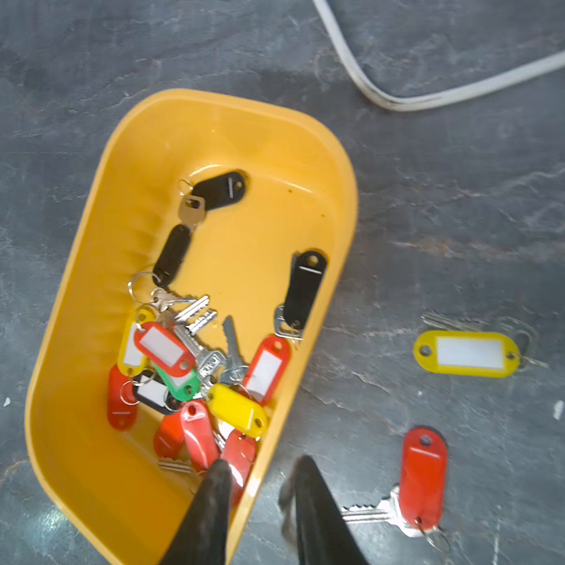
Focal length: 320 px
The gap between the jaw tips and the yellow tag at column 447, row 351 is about 0.131 m.
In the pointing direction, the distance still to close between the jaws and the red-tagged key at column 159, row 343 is 0.127 m.
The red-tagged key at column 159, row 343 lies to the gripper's left.
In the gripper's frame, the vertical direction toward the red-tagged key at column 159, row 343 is down.
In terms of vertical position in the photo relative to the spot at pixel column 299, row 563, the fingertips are further up.
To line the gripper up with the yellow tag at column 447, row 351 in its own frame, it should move 0.101 m right and 0.022 m down.
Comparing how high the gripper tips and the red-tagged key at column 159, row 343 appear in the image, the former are lower.
